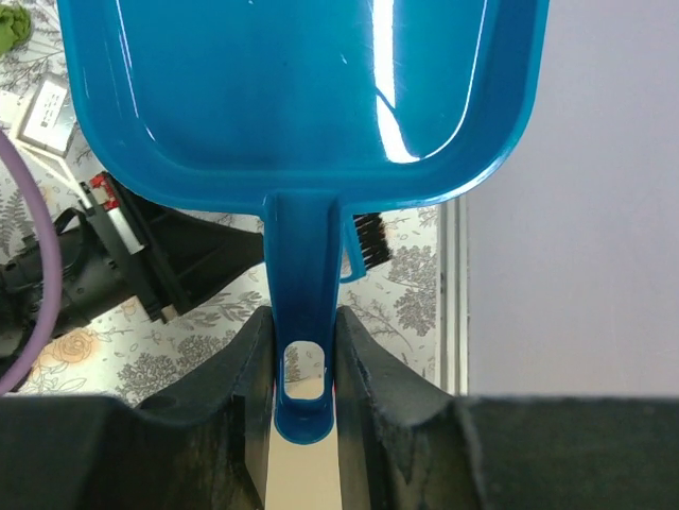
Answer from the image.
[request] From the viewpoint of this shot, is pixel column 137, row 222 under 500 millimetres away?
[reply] yep
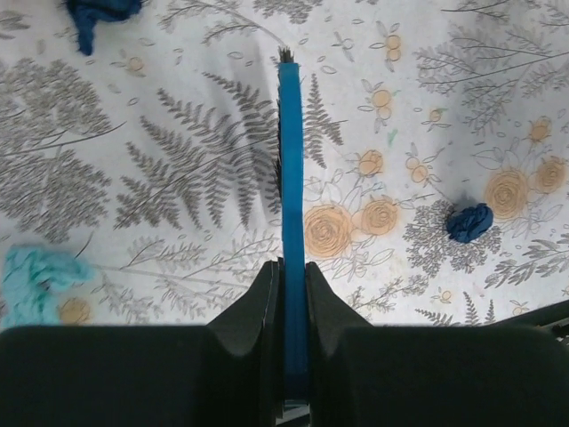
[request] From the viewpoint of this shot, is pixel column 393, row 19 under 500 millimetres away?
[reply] yep
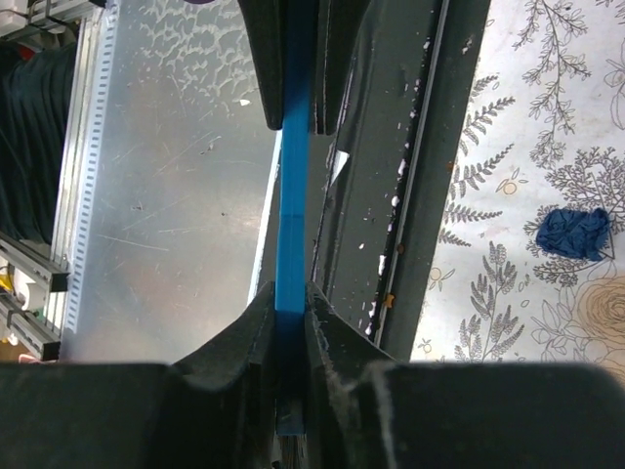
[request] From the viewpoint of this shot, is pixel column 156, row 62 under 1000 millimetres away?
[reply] yep
